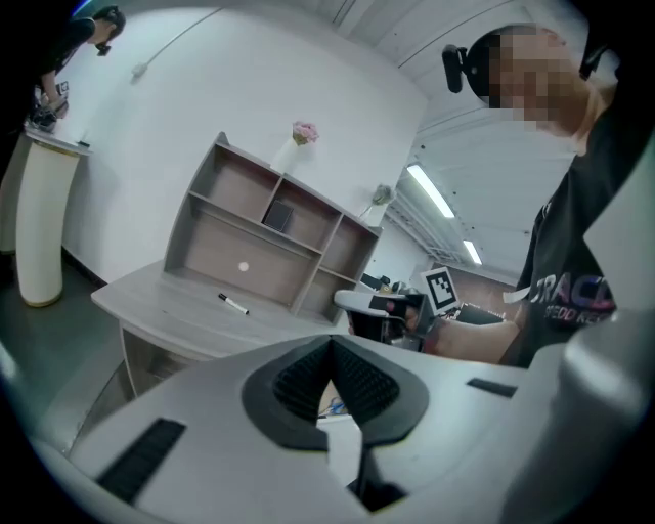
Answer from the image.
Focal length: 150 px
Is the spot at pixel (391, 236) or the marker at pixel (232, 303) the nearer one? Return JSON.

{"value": "marker at pixel (232, 303)"}

